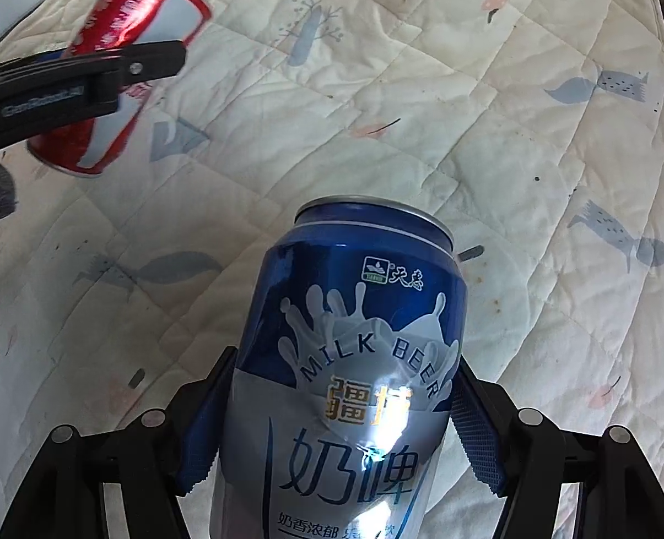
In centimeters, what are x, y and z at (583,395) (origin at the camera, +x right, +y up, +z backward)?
(10.9, -5.5, -10.9)

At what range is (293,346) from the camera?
7.8 centimetres

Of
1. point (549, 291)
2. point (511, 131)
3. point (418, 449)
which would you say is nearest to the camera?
point (418, 449)

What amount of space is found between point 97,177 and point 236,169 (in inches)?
3.75

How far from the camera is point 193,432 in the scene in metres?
0.072

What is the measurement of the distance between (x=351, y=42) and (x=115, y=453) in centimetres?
20.4

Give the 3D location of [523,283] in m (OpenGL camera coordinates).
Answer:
(0.080, -0.006, -0.126)

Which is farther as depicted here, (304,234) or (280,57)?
(280,57)

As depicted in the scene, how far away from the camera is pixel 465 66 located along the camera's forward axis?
6.01 inches

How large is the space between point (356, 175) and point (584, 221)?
0.378 ft

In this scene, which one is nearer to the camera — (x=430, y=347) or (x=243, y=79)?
(x=430, y=347)

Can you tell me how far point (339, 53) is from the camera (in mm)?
159

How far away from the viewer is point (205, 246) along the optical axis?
143 mm

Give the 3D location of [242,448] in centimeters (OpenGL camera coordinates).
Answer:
(-2.3, -4.7, -7.8)

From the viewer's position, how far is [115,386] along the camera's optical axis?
127 millimetres

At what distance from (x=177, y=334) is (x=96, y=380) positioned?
55mm

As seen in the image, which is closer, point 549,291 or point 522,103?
point 549,291

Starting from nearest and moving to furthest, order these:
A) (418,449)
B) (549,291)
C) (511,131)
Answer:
(418,449)
(549,291)
(511,131)

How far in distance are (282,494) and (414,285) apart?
61 mm

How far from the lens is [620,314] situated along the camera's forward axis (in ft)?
0.382

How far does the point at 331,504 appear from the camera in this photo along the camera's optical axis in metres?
0.067

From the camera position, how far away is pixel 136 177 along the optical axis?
0.519 feet
